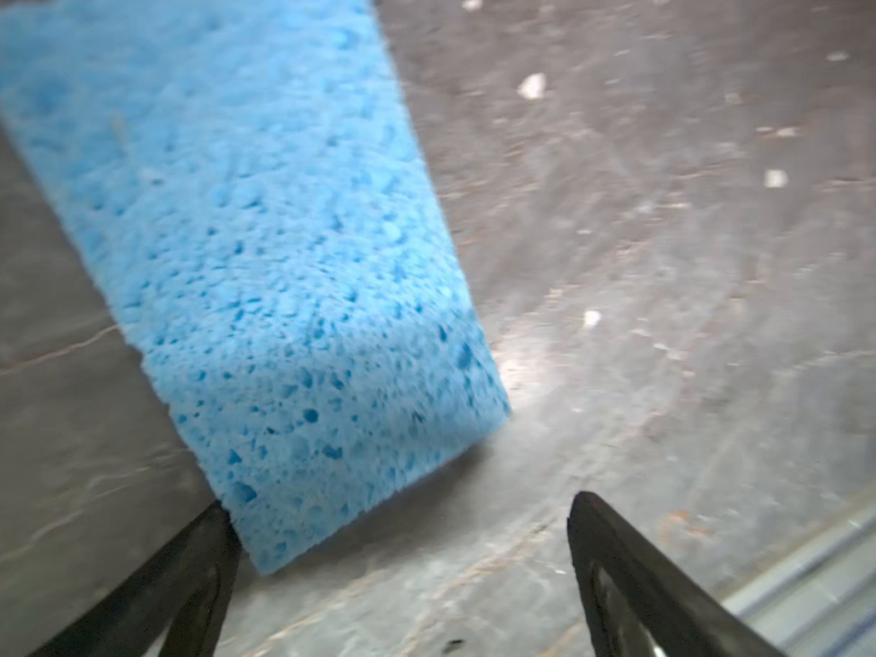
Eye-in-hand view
(1) How much farther forward along the gripper's axis is the blue sponge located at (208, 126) than the fingertips, in inches? A rough figure will do. Digits only.
Solution: 1
(2) The gripper must shift which way to line up with the blue sponge, left or right?
Solution: left
(3) In the eye-in-hand camera, how far vertically is the blue sponge from the gripper's approach line, in inches? A rough figure will do.
Solution: 3 up
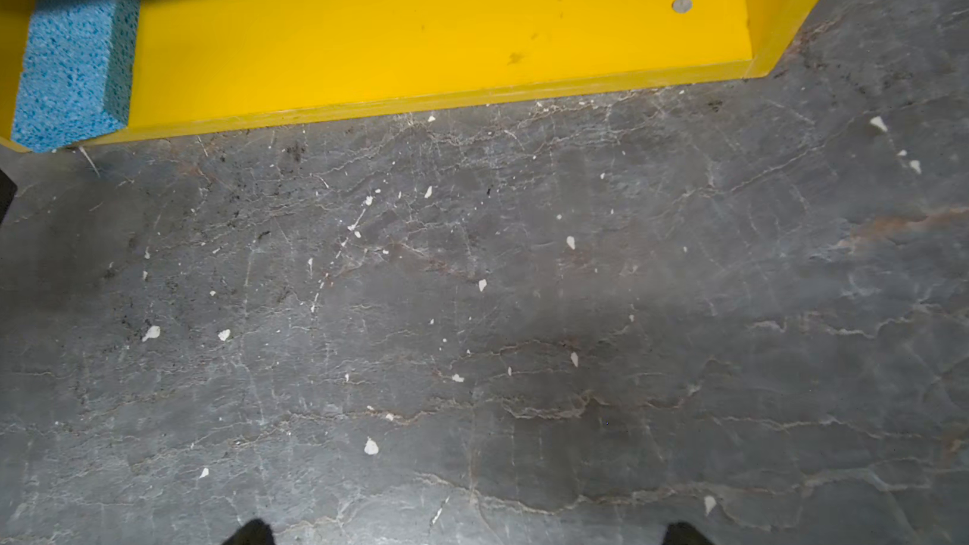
(4) How much farther forward along the gripper's axis is the blue sponge located at (72, 105) than the fingertips, in inches? A rough figure will do. Digits only.
Solution: 9
(5) The gripper must shift which way to line up with the blue sponge located at (72, 105), left or right?
Solution: left
(6) In the eye-in-hand camera, how far vertically is the blue sponge located at (72, 105) from the gripper's approach line, in inches? A rough figure will do.
Solution: 3 up
